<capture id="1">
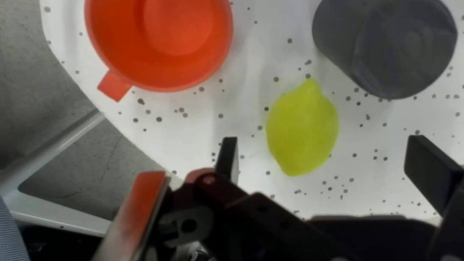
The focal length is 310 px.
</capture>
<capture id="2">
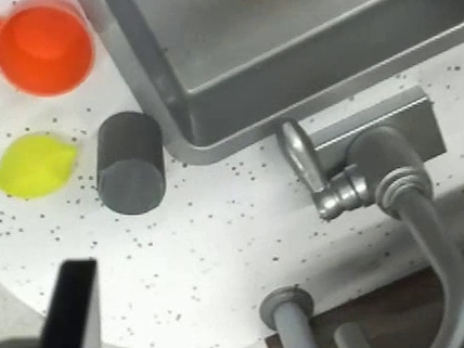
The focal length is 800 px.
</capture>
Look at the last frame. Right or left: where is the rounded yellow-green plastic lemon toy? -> Left.
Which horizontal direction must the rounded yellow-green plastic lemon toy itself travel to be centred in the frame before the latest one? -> Left.
